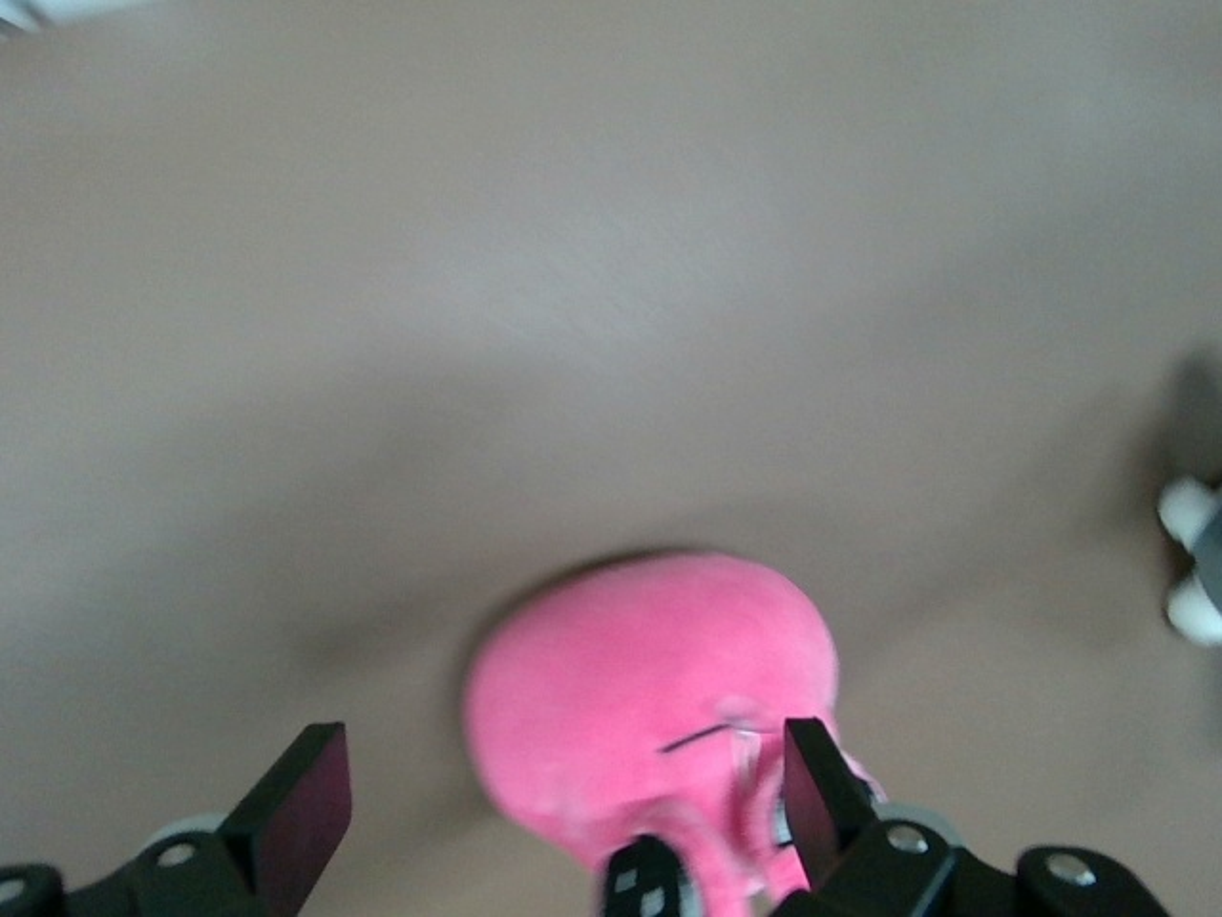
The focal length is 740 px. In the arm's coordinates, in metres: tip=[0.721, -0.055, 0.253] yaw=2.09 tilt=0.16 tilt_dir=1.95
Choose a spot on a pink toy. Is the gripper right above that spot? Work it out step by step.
Pink toy: at (650, 705)
Where the gripper would land: (520, 508)
Offset right in the picture: about 0.045 m
Offset up in the picture: about -0.058 m
Picture right, in the arm's axes = (cos(yaw), sin(yaw)) = (cos(2.09), sin(2.09)) = (-0.496, 0.868)
Picture up, in the arm's axes = (-sin(yaw), cos(yaw)) = (-0.868, -0.496)
Move = offset right * picture right + offset up * picture up = 0.045 * (-0.496, 0.868) + (-0.058) * (-0.868, -0.496) = (0.028, 0.068) m
Goal = tip + move = (0.721, -0.055) + (0.028, 0.068) = (0.749, 0.013) m
Length of the move = sqrt(0.028^2 + 0.068^2) = 0.074 m
Lined up (within 0.02 m)? 0.074 >= 0.02, so no
